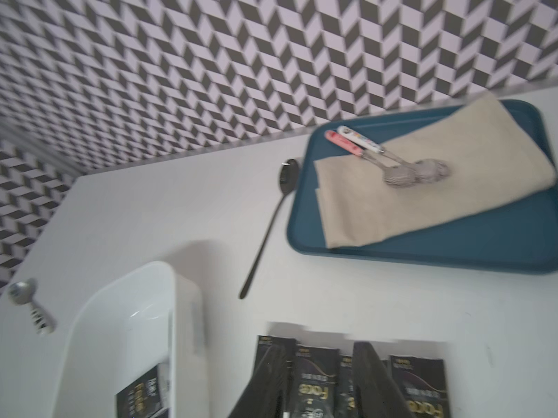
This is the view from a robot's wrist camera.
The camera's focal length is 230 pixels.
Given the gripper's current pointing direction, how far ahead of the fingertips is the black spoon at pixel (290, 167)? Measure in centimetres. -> Roughly 29 centimetres.
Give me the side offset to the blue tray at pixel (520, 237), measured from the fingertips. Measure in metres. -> Should be 0.22 metres right.
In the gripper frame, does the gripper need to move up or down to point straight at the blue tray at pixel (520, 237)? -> You'd move down.
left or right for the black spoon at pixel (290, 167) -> Pretty sure it's left.
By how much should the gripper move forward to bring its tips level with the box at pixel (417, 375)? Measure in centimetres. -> Still 6 centimetres.
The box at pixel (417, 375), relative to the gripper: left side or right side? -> That's right.
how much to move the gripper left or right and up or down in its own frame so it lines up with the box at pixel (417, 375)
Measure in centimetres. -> The gripper should go 10 centimetres right and 11 centimetres down.
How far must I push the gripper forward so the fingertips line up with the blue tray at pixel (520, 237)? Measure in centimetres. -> 14 centimetres.
